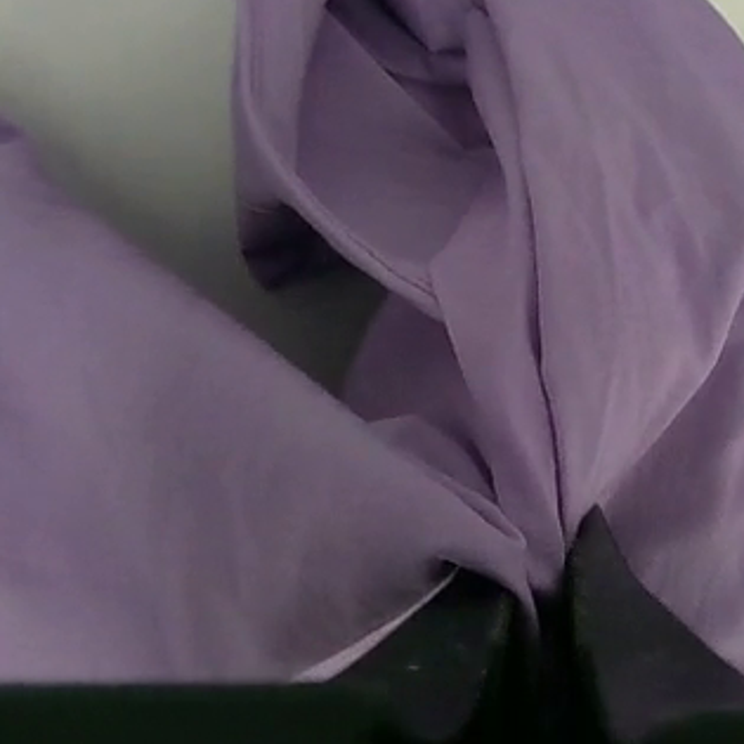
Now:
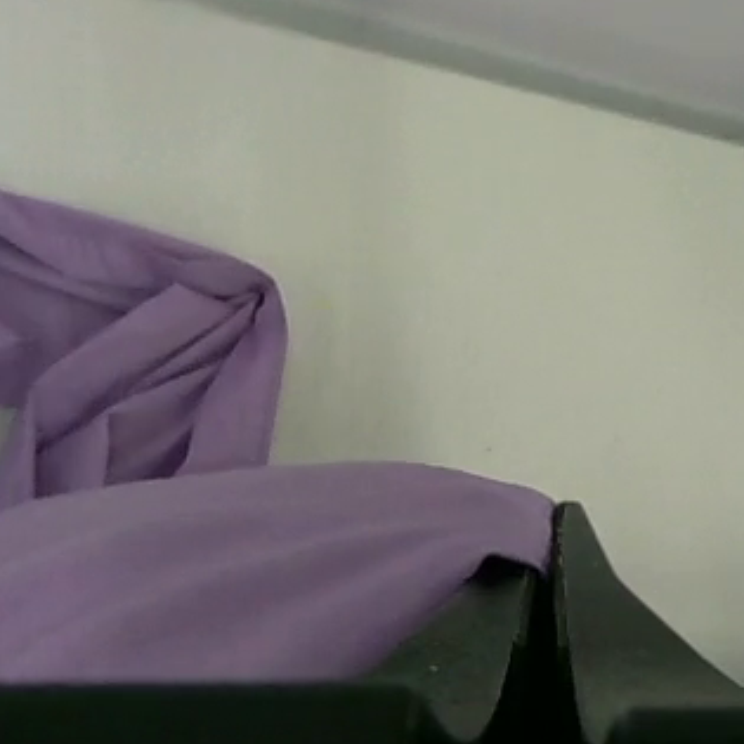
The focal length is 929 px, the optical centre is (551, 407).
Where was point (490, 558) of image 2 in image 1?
on the gripper
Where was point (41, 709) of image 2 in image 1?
on the gripper
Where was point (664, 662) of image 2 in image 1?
on the gripper
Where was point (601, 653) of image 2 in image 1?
on the gripper
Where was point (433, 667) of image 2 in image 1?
on the gripper
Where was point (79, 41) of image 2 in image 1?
out of view
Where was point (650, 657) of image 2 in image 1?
on the gripper
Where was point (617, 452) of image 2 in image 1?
out of view
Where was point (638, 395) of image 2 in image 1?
out of view
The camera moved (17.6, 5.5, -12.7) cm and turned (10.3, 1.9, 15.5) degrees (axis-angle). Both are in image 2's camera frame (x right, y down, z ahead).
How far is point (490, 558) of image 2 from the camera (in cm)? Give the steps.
In image 1: it moves with the camera, so can't triangulate
Estimated depth ≈ 11.6 cm
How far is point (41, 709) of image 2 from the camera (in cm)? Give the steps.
In image 1: it moves with the camera, so can't triangulate
Estimated depth ≈ 3.3 cm
